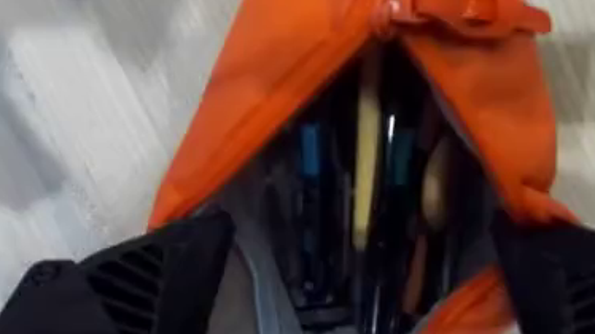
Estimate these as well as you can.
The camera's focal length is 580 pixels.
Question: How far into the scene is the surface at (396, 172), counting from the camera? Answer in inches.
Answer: Looks like 9 in.

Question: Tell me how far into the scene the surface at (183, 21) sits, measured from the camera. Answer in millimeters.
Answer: That's 267 mm.

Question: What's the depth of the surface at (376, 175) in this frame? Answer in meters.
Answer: The camera is 0.23 m from the surface at (376, 175).

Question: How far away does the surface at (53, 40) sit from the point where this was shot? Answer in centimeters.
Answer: 28 cm from the camera.

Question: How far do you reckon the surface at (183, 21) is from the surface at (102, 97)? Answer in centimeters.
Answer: They're about 5 cm apart.

